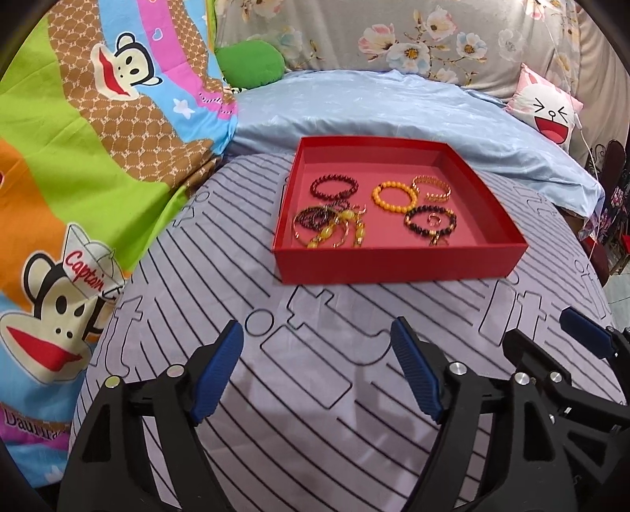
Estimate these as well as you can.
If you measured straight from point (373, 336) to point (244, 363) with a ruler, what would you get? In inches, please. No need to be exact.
Roughly 4in.
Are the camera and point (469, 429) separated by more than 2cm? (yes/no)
Yes.
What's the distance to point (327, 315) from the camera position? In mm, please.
Roughly 199mm.
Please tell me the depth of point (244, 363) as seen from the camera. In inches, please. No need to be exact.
Roughly 7in.
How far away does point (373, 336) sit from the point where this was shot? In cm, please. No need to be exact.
Roughly 18cm.
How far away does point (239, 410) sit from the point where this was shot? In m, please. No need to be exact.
Roughly 0.15m.
